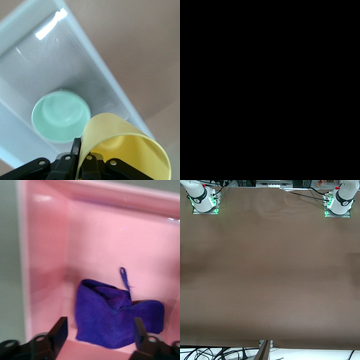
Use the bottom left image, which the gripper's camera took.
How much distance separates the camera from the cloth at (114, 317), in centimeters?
24.4
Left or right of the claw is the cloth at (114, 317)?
right
